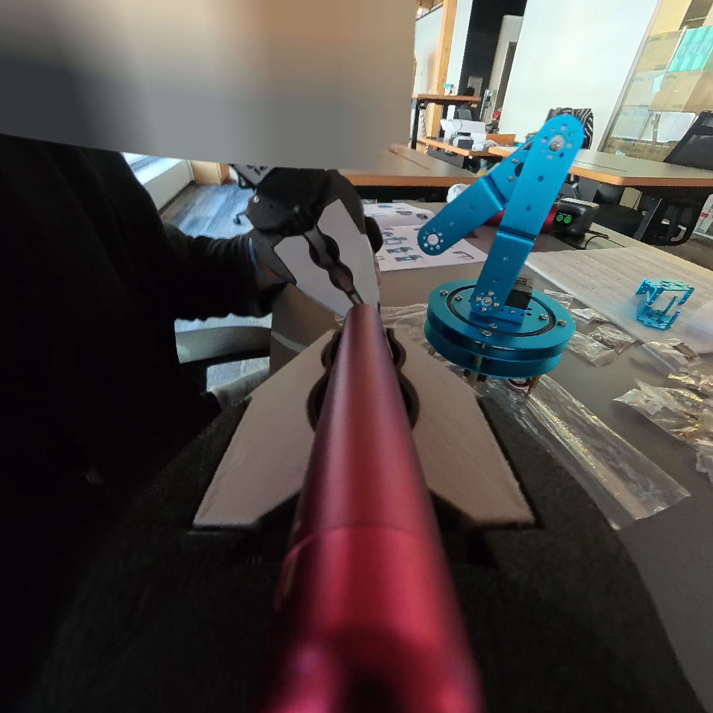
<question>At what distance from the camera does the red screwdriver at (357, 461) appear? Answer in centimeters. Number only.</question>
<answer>5.8</answer>
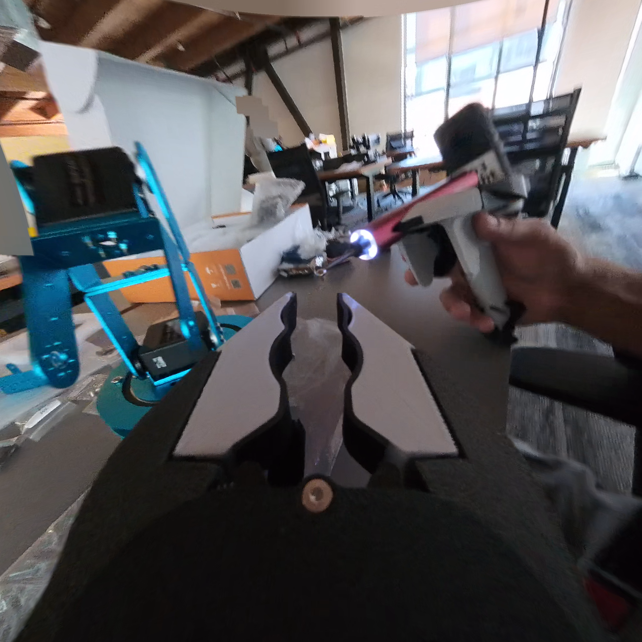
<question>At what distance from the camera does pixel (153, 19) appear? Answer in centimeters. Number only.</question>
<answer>478.9</answer>
